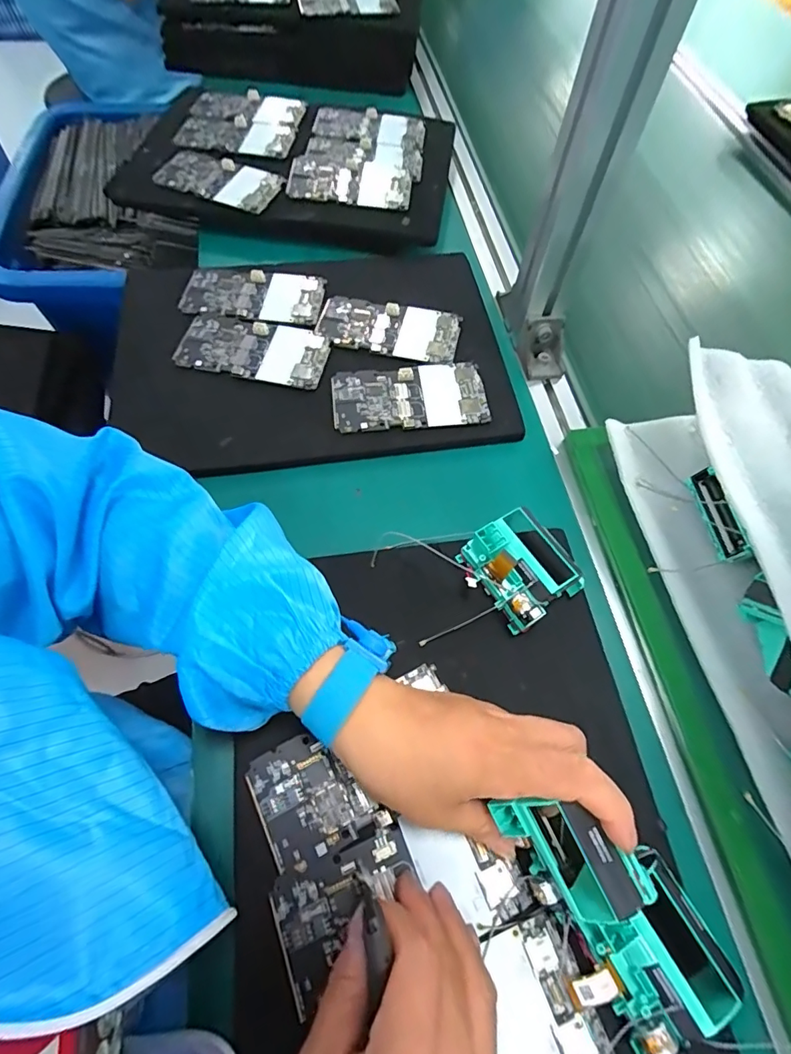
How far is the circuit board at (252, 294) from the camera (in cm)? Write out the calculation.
Endpoints: (184, 288), (324, 303)
Physical span ≈ 13.6 cm
Span in pixels = sqrt((324 - 184)^2 + (303 - 288)^2) = 141 px
Focal length ≈ 490 px
Depth = focal length * physical span / span in pixels = 490 * 13.6 / 141 = 47.3 cm
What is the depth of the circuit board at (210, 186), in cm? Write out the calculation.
Endpoints: (163, 164), (276, 197)
Physical span ≈ 12.7 cm
Span in pixels = sqrt((276 - 163)^2 + (197 - 164)^2) = 118 px
Depth = focal length * physical span / span in pixels = 490 * 12.7 / 118 = 52.7 cm
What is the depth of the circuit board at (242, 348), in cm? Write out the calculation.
Endpoints: (182, 338), (326, 364)
Physical span ≈ 13.2 cm
Span in pixels = sqrt((326 - 182)^2 + (364 - 338)^2) = 146 px
Depth = focal length * physical span / span in pixels = 490 * 13.2 / 146 = 44.3 cm
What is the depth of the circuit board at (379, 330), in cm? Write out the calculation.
Endpoints: (320, 318), (458, 341)
Physical span ≈ 13.1 cm
Span in pixels = sqrt((458 - 320)^2 + (341 - 318)^2) = 140 px
Depth = focal length * physical span / span in pixels = 490 * 13.1 / 140 = 45.9 cm
